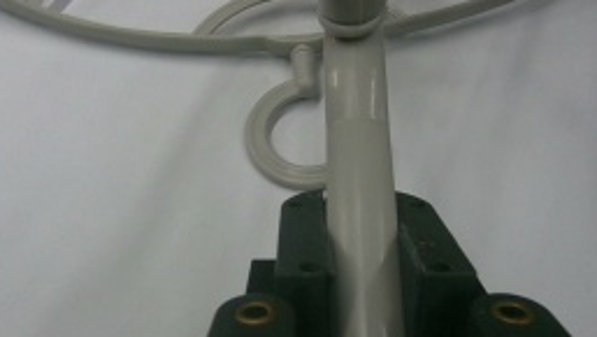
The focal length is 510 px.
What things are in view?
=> A plastic clothes hanger, dark gripper jaws, a pale surface
distance from pixel <556, 217> to pixel <133, 170>? Measure in cm.
=> roughly 19.9 centimetres
need distance pixel <38, 145> to the bar at <358, 268>
Measure in cm.
=> roughly 21.8 centimetres
Using depth, how far is pixel <495, 217> from pixel <591, 149>? Measure in cm.
=> roughly 6.8 centimetres
Identify whichever of the bar at <358, 268> and pixel <38, 145> lies farther from the camera.
=> pixel <38, 145>
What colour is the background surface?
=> White or pale grey
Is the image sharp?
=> No, it looks rather soft and a little blurry.
